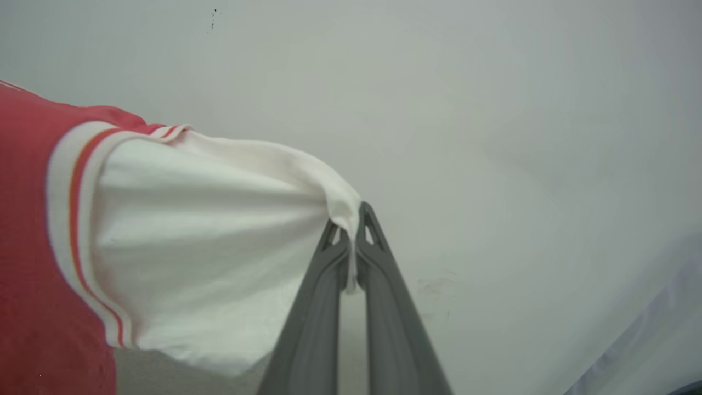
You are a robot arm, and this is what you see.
Estimate the distance between the camera and the surface at (193, 26). ~19.4 inches
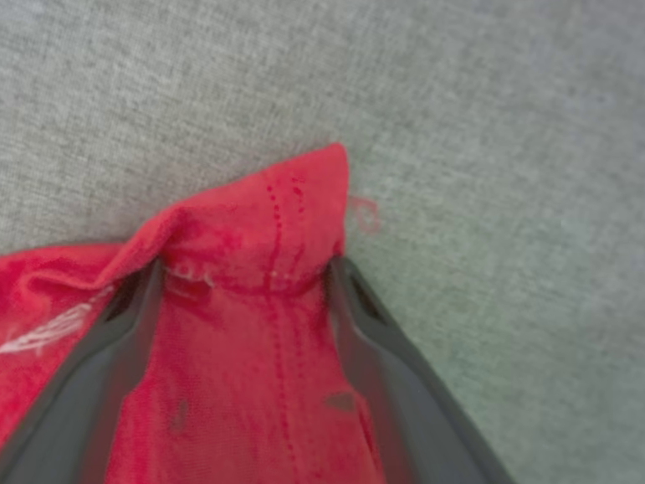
Estimate the distance between the camera and the surface at (340, 64). ~3.2 inches
